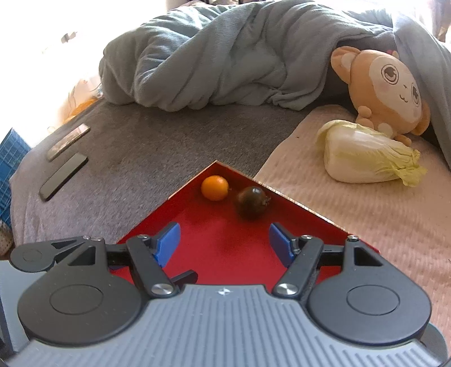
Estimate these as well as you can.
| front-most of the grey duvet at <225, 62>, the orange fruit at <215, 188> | orange fruit |
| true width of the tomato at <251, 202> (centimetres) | 3.5 |
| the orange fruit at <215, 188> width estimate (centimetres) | 3.7 |
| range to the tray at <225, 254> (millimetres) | 229 |
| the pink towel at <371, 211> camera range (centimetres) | 22.4 |
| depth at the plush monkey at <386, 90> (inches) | 9.8 |
